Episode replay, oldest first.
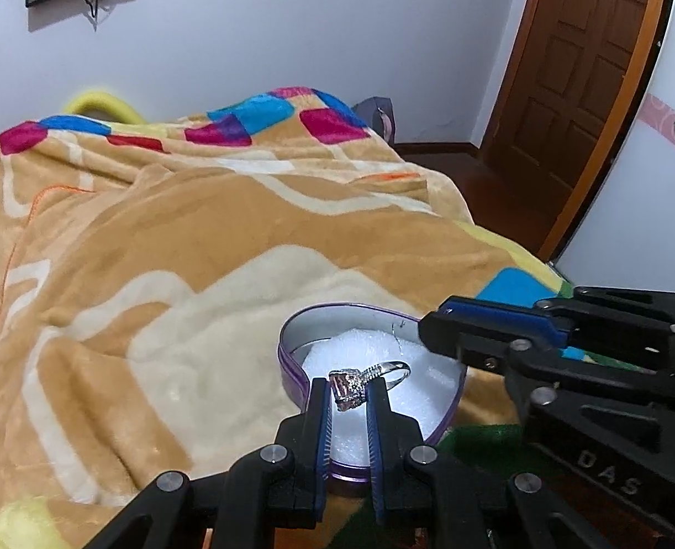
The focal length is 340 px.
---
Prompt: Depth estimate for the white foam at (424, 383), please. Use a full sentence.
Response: The depth of the white foam at (424, 383) is 16.2 cm.

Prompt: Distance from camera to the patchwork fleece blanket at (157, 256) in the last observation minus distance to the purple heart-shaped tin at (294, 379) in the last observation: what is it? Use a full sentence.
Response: Seen from the camera, the patchwork fleece blanket at (157, 256) in the last observation lies further off than the purple heart-shaped tin at (294, 379) in the last observation by about 6.2 cm.

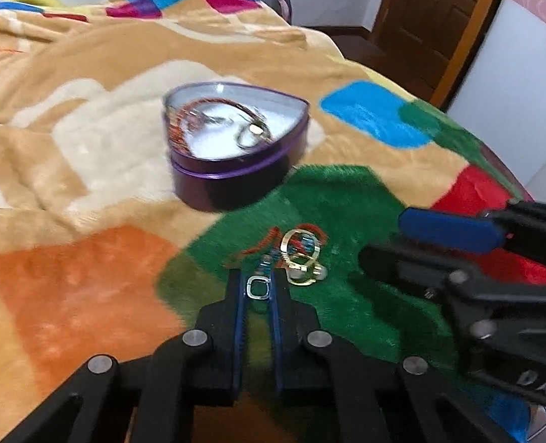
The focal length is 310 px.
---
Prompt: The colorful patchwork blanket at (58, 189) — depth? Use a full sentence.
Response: The colorful patchwork blanket at (58, 189) sits 16.4 cm from the camera.

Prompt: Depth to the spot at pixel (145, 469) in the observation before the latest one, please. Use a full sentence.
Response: From where the picture was taken, the spot at pixel (145, 469) in the observation before the latest one is about 13.0 cm away.

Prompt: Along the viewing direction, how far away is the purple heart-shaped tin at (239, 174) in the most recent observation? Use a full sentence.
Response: The purple heart-shaped tin at (239, 174) in the most recent observation has a depth from the camera of 15.9 cm.

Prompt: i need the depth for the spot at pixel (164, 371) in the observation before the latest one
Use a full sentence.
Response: The range from the camera to the spot at pixel (164, 371) in the observation before the latest one is 17.2 cm.

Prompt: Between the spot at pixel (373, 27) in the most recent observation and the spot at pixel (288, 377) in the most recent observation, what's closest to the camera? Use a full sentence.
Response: Of the spot at pixel (373, 27) in the most recent observation and the spot at pixel (288, 377) in the most recent observation, the lower depth value goes to the spot at pixel (288, 377) in the most recent observation.

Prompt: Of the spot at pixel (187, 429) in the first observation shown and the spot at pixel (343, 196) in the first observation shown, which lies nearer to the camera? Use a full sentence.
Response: In the depth comparison of the spot at pixel (187, 429) in the first observation shown and the spot at pixel (343, 196) in the first observation shown, the closer one is the spot at pixel (187, 429) in the first observation shown.

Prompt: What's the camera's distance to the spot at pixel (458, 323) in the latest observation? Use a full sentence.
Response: Seen from the camera, the spot at pixel (458, 323) in the latest observation lies at a depth of 8.2 cm.

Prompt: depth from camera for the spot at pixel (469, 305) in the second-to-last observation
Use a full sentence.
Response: Seen from the camera, the spot at pixel (469, 305) in the second-to-last observation lies at a depth of 13.9 cm.

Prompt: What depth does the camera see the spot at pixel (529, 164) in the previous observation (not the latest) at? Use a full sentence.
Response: From where the picture was taken, the spot at pixel (529, 164) in the previous observation (not the latest) is about 167.0 cm away.

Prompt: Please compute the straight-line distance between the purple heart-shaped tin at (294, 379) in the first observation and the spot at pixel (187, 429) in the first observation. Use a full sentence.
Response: The purple heart-shaped tin at (294, 379) in the first observation and the spot at pixel (187, 429) in the first observation are 6.5 cm apart.

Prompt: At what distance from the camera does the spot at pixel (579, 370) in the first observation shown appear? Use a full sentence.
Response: The picture puts the spot at pixel (579, 370) in the first observation shown at a depth of 8.0 cm.

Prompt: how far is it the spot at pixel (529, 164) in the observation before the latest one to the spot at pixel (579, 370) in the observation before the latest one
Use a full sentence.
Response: The distance from the spot at pixel (529, 164) in the observation before the latest one to the spot at pixel (579, 370) in the observation before the latest one is 201.1 cm.

